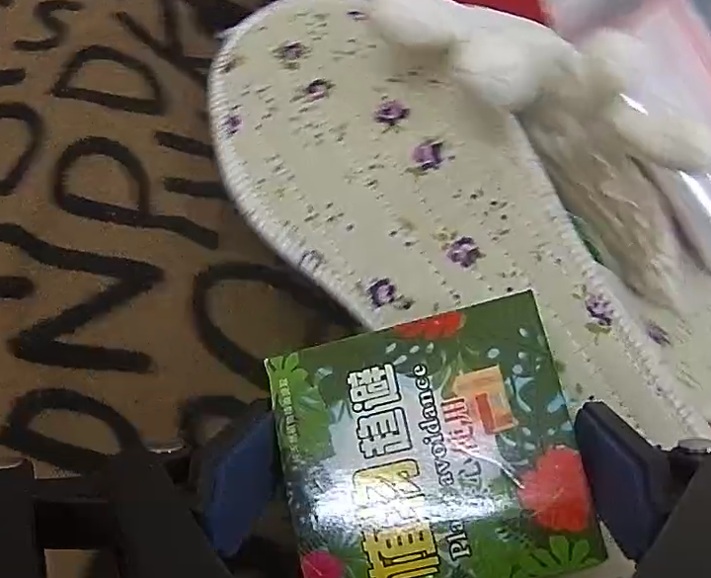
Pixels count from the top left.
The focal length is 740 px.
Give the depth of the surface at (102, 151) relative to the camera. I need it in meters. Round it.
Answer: 0.21
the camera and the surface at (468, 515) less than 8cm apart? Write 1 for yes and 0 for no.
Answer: 0
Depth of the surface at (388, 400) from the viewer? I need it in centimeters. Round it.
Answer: 14
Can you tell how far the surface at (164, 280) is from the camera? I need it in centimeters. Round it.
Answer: 20
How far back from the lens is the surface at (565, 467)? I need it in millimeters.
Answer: 128
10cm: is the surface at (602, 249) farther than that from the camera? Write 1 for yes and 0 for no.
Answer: 1
